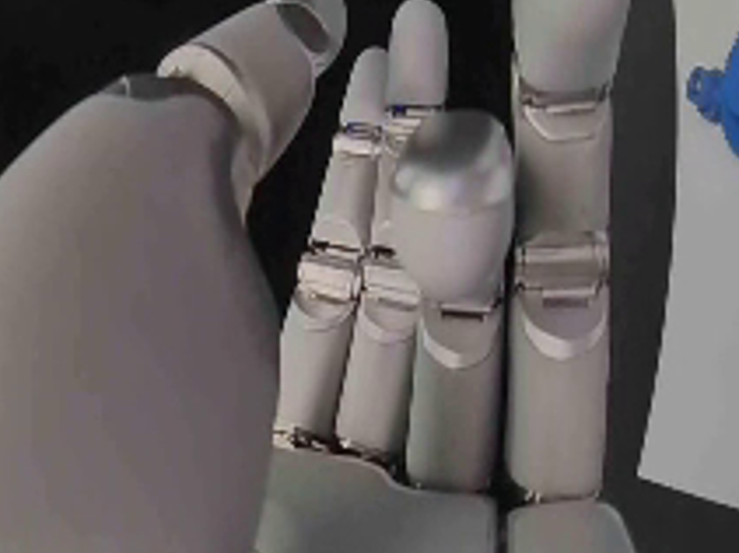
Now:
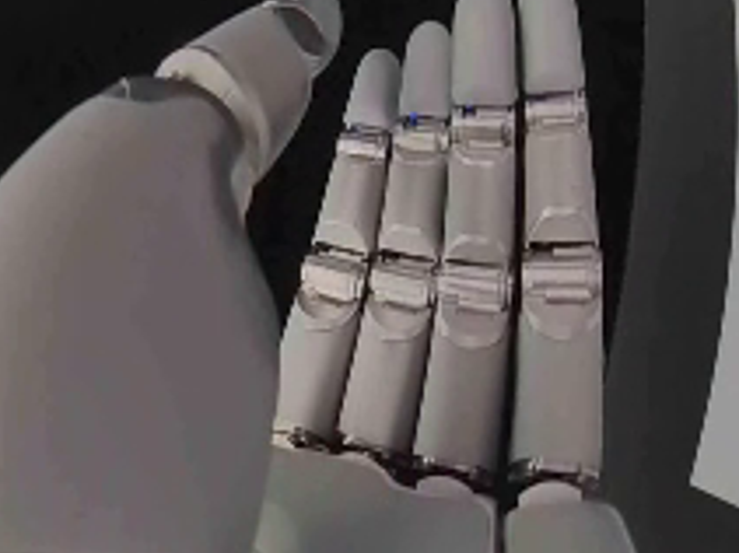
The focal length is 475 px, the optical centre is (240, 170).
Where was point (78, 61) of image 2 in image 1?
[54, 79]
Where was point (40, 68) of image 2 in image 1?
[15, 83]
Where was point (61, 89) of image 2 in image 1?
[36, 105]
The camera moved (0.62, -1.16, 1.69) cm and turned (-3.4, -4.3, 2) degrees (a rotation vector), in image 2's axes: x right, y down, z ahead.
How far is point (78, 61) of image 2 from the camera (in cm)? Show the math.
Same point in image 1: (54, 79)
Lens distortion: too large to triangulate
Estimated depth ≈ 66.1 cm
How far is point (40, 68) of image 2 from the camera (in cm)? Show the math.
Same point in image 1: (15, 83)
Lens distortion: too large to triangulate
Estimated depth ≈ 68.5 cm
